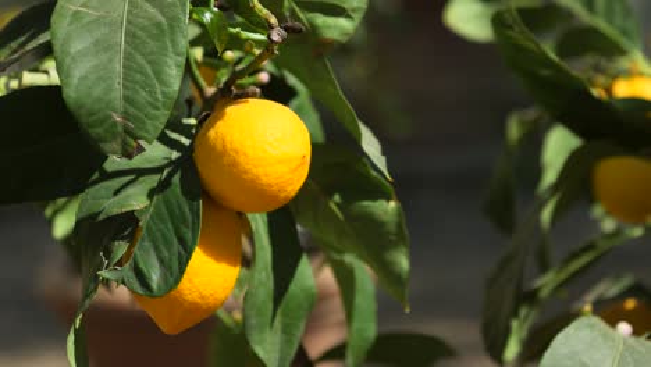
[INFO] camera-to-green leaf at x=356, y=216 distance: 942 mm.
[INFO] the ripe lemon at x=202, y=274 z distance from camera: 860 mm.
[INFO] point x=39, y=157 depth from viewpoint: 866 mm.
